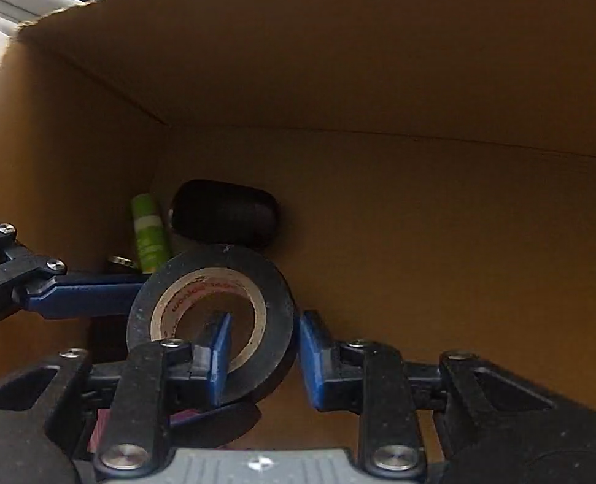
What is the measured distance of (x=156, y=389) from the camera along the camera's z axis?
7.7 centimetres

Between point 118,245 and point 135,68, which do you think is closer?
point 135,68

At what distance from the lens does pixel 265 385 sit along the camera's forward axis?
0.137 meters

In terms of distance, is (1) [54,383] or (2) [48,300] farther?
(2) [48,300]

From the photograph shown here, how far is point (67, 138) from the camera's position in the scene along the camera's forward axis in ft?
0.666

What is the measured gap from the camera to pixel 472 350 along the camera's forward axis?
0.169 metres

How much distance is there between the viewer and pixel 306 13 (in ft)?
0.434

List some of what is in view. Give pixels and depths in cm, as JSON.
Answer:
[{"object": "open cardboard box", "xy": [438, 42], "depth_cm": 12.9}, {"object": "green tube", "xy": [149, 232], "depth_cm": 22.9}, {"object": "box floor", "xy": [530, 269], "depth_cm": 16.5}, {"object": "black cylinder", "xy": [226, 211], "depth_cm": 21.2}]

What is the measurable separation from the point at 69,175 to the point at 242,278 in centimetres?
12.0

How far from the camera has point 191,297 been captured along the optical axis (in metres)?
0.159

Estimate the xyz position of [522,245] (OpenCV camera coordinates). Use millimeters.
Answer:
(89, 2, 168)

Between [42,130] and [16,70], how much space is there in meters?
0.033

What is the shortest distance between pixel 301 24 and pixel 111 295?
126 mm

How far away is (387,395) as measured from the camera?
0.260 ft

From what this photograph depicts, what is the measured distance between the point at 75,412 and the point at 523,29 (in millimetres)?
144

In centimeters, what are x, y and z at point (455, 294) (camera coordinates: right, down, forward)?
(6.3, 2.1, 17.7)

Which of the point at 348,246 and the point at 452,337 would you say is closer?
the point at 452,337

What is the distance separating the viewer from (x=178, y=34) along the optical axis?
0.159 metres
